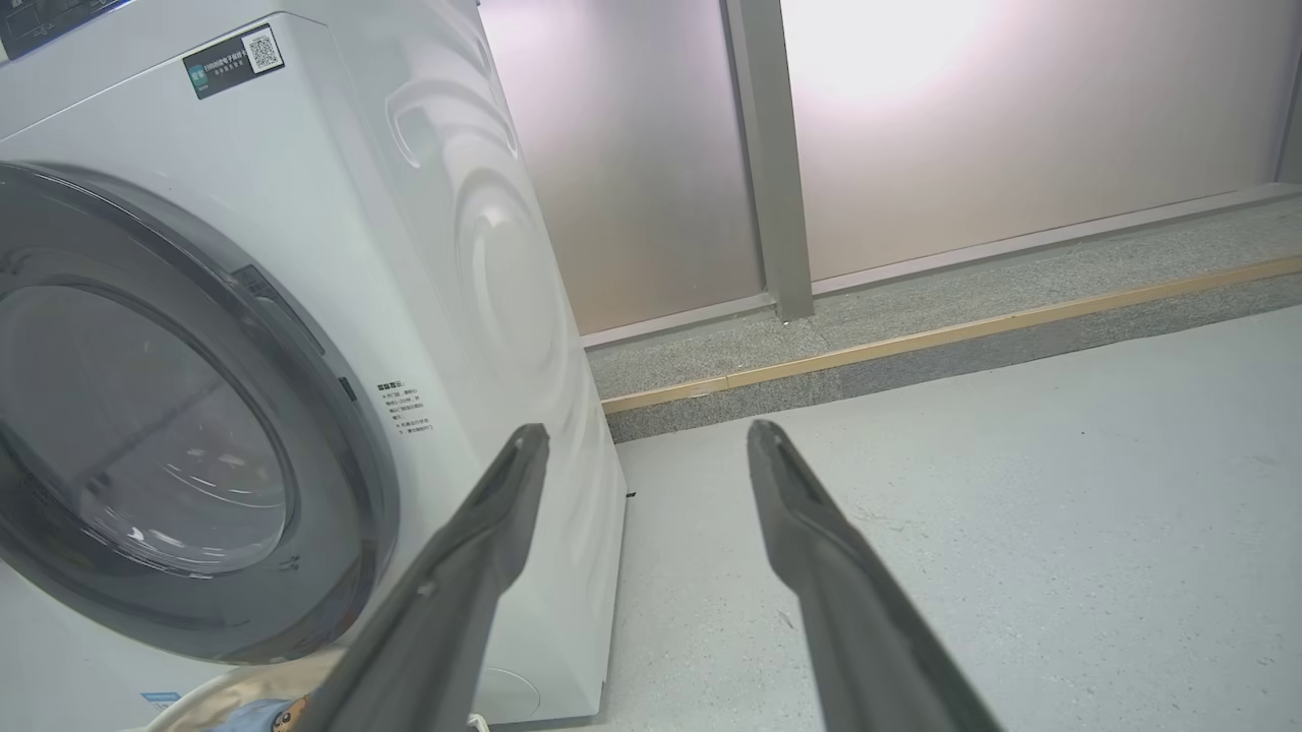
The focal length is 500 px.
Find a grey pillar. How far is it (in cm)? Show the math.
Location: (757, 37)
Edges: (748, 161), (798, 154)
Size in pixels = sqrt((798 - 748)^2 + (161 - 154)^2) = 50 px
True size ≈ 11.6 cm
Depth = focal length * true size / size in pixels = 500 * 11.6 / 50 = 116.0 cm
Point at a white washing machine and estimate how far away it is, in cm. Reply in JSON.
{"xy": [291, 337], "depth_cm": 36.0}
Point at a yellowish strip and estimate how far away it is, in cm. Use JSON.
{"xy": [1096, 306], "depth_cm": 103.7}
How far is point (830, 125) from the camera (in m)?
1.214
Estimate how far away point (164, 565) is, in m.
0.501
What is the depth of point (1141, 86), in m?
1.178
